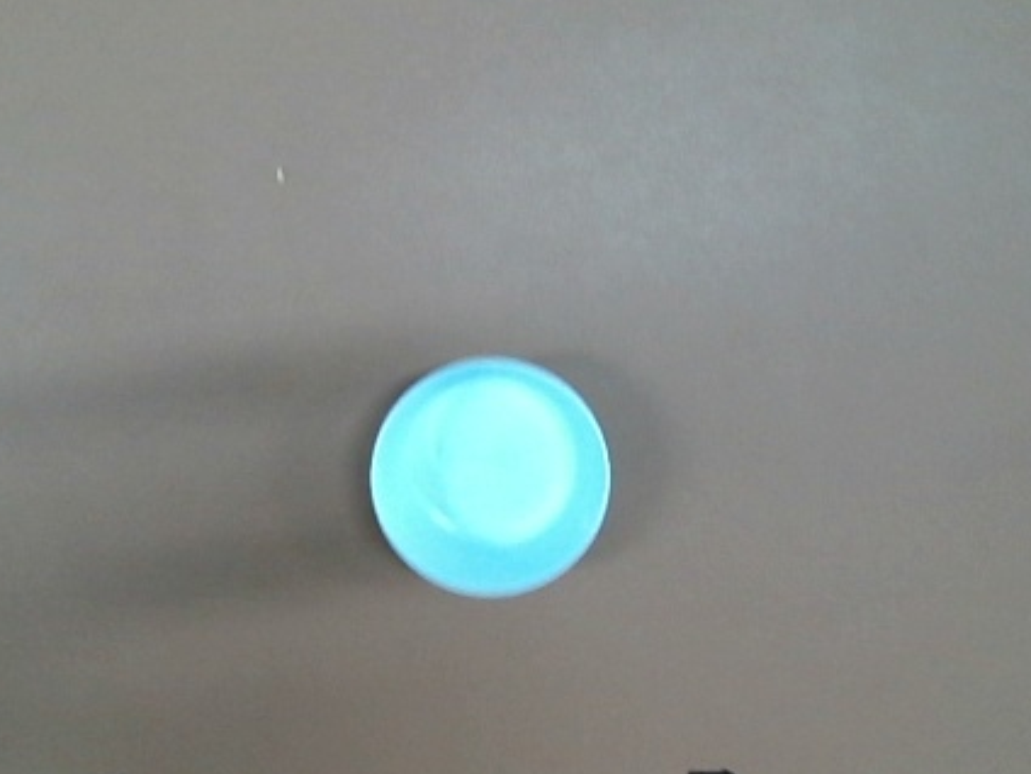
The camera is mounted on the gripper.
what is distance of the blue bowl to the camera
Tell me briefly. Estimated at 0.505 m.
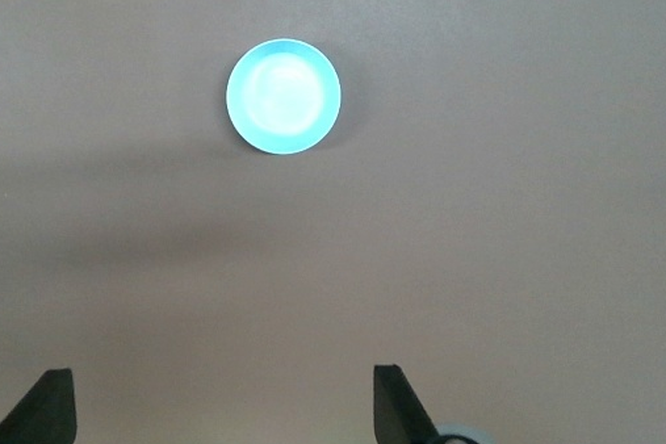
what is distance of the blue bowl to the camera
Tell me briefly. Estimated at 0.561 m.
